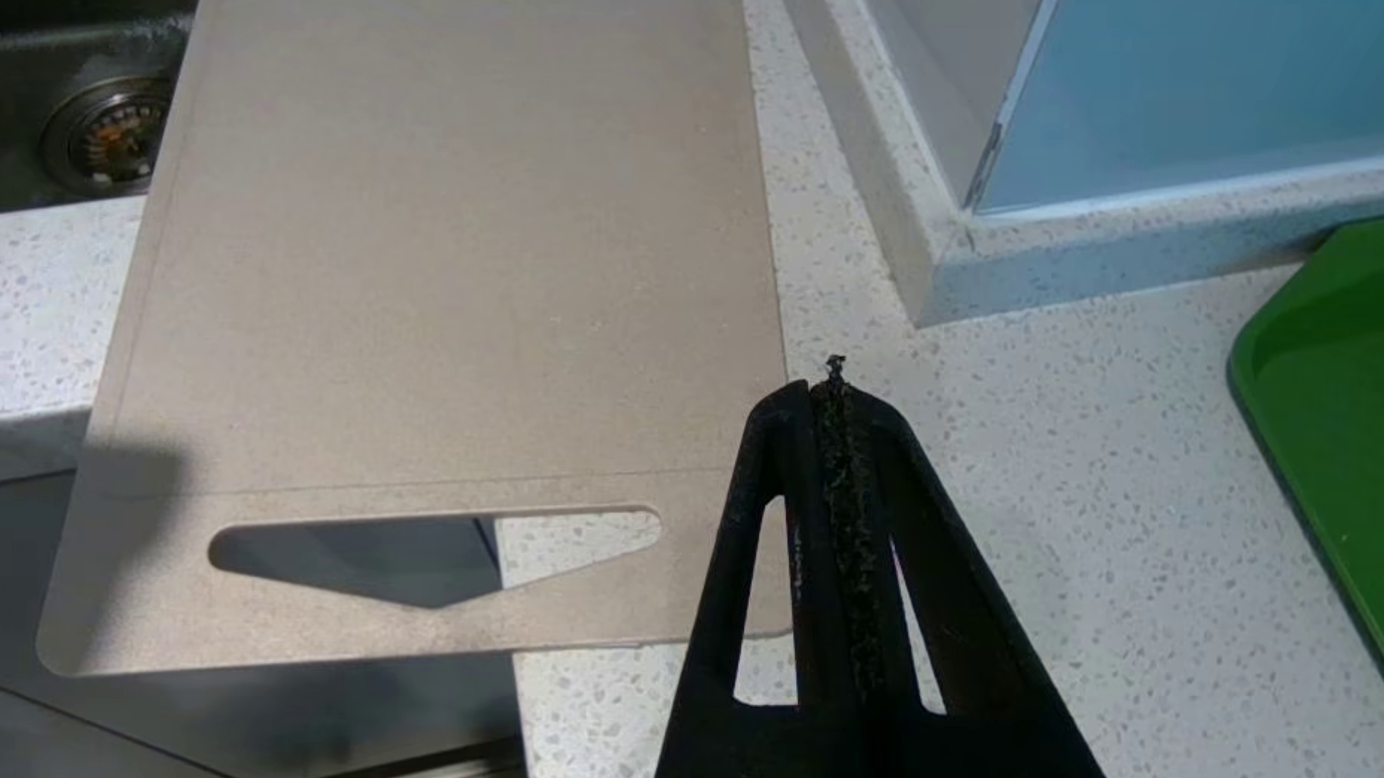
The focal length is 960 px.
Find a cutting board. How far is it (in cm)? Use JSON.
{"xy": [446, 237], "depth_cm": 39.1}
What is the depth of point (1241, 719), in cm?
32.2
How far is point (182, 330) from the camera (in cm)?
36.6
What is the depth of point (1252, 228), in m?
0.382
